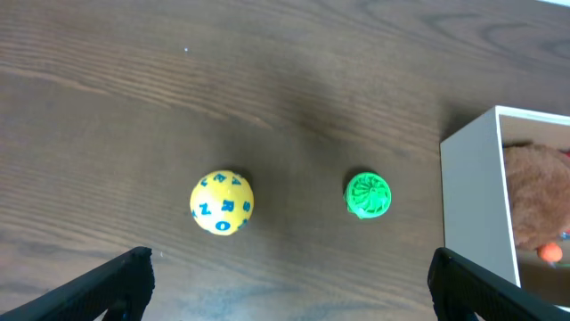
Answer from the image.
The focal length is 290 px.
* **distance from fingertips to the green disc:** 0.249 meters
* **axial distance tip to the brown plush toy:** 0.197 meters
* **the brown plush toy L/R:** right
